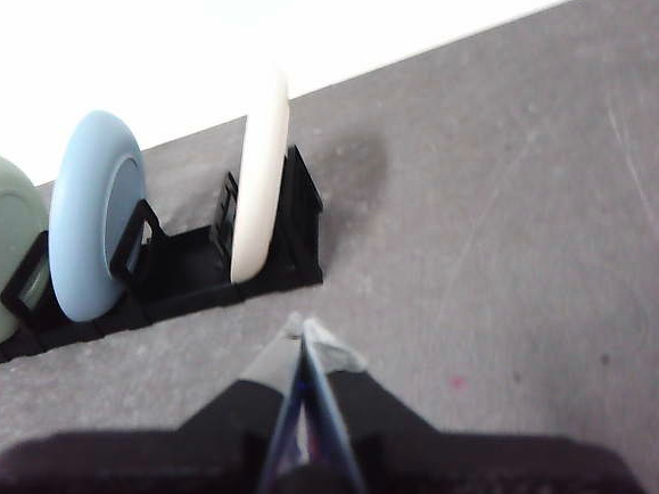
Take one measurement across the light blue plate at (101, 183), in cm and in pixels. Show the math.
Real span ~ 18.0 cm
Edge pixels: (69, 318), (117, 119)
Span in the image = sqrt((117 - 69)**2 + (318 - 119)**2) = 205 px
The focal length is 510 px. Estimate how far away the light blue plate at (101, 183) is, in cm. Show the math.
Distance from the camera = focal length * real span / span in the image = 510 * 18.0 / 205 = 44.8 cm
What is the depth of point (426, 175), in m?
0.512
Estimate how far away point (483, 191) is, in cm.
46.5
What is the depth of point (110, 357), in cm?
48.4
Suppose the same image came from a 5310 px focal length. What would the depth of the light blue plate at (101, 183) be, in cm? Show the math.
Distance from the camera = focal length * real span / span in the image = 5310 * 18.0 / 205 = 466.2 cm
